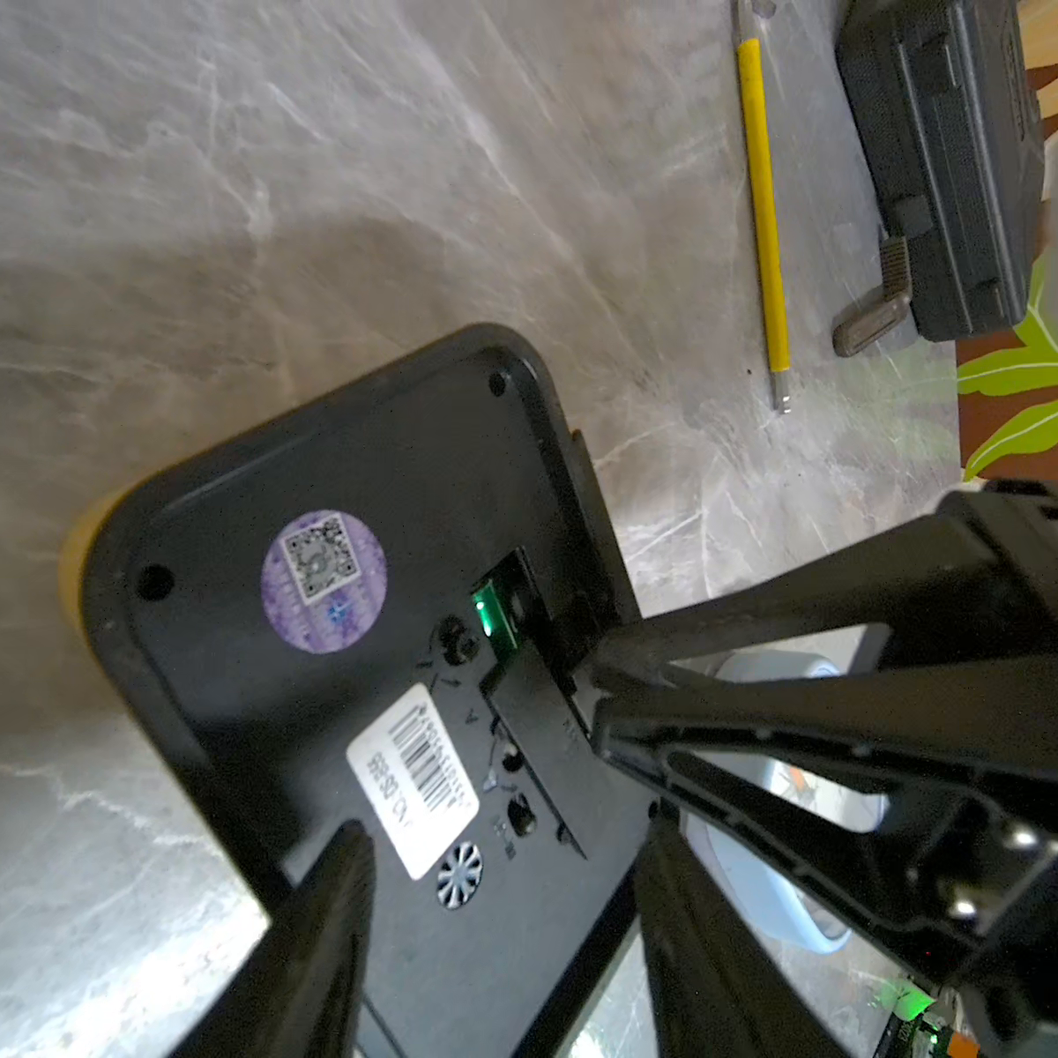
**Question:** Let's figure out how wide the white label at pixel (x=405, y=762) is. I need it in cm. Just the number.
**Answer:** 1.9

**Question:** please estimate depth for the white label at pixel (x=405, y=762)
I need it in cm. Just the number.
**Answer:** 11.4

